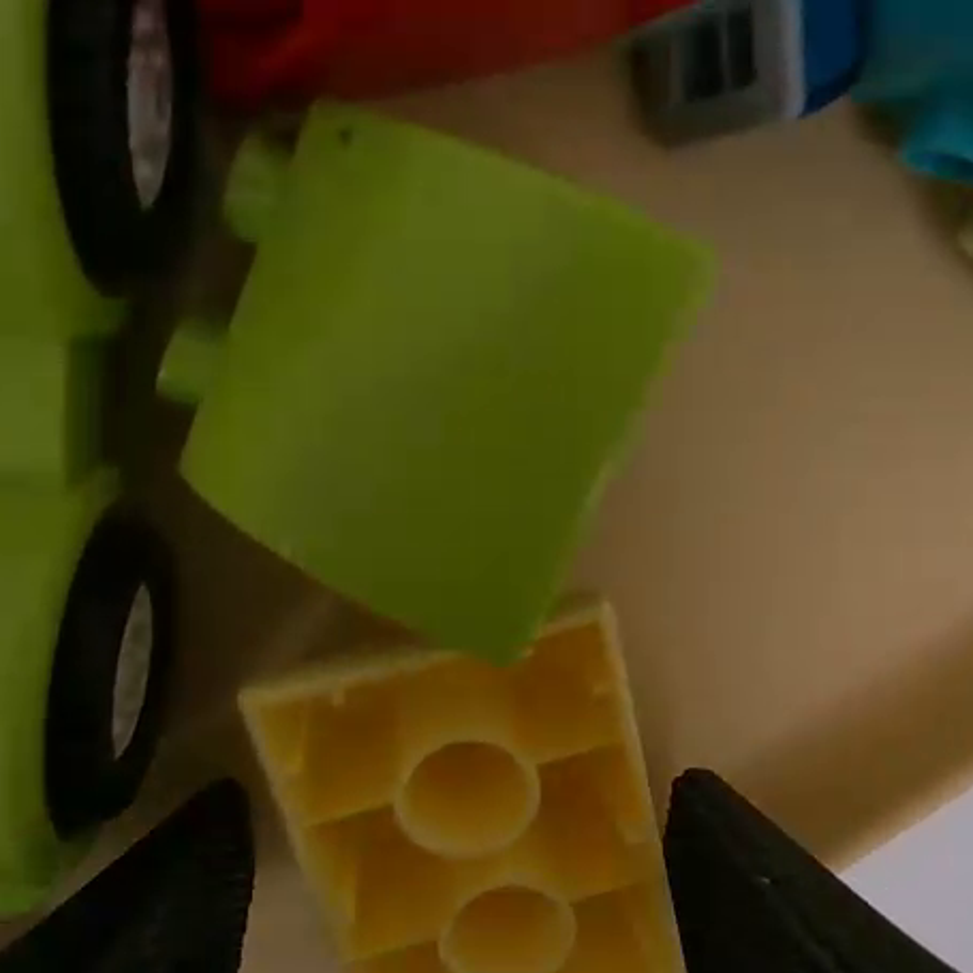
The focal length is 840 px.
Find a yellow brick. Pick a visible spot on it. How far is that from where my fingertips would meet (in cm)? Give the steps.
Where the fingertips would meet: pixel (463, 824), depth ≈ 9.5 cm
Yellow brick: pixel (469, 796), depth ≈ 8.0 cm
Forward = object depth - fingertip depth = 8.0 - 9.5 = -1.5 cm
Right of the fingertips ≈ 0.1 cm
Down from the fingertips ≈ -0.8 cm
Straight-line distance = √(forward² + right² + down²) = √((-1.5)² + 0.1² + (-0.8)²) = 1.7 cm
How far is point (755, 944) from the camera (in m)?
0.065
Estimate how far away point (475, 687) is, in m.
0.079
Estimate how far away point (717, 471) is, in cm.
9.1
